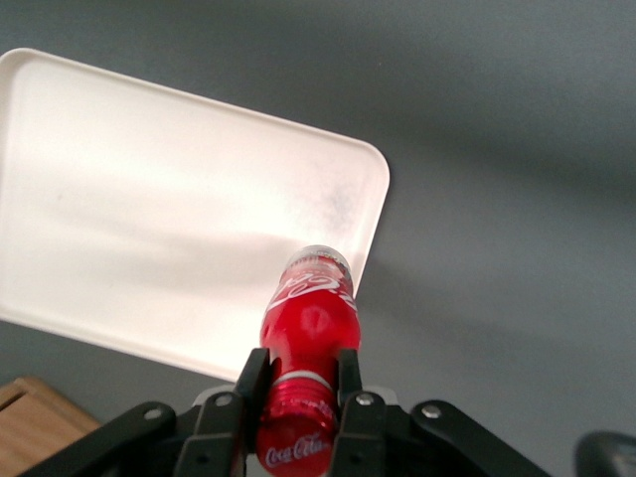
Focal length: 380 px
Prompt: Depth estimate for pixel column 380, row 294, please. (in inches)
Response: about 15.4 inches

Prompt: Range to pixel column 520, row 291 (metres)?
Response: about 0.387 metres

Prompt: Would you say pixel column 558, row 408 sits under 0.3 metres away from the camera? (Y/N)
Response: N

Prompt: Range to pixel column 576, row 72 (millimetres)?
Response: about 350 millimetres

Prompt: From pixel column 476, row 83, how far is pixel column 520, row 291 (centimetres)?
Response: about 20.9 centimetres

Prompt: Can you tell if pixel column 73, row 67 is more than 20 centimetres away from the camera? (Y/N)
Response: Y

